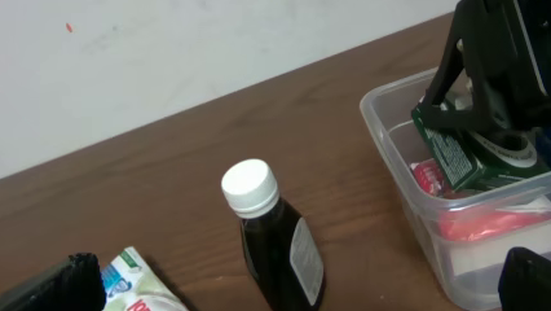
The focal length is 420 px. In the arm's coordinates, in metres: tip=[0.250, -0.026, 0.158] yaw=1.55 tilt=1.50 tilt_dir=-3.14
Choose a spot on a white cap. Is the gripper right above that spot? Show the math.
White cap: pixel (250, 182)
Where the gripper would land: below the picture
Gap right in the picture: about -0.044 m
Gap up in the picture: about 0.122 m
Picture right, in the arm's axes = (cos(yaw), sin(yaw)) = (cos(1.55), sin(1.55)) = (0.021, 1.000)
Picture up, in the arm's axes = (-sin(yaw), cos(yaw)) = (-1.000, 0.021)
Move = gap right * picture right + gap up * picture up = -0.044 * (0.021, 1.000) + 0.122 * (-1.000, 0.021) = (-0.123, -0.041) m
Goal = tip + move = (0.250, -0.026) + (-0.123, -0.041) = (0.127, -0.067) m
Length of the move = sqrt((-0.123)^2 + (-0.041)^2) = 0.130 m
Lined up (within 0.02 m)? 0.130 >= 0.02, so no
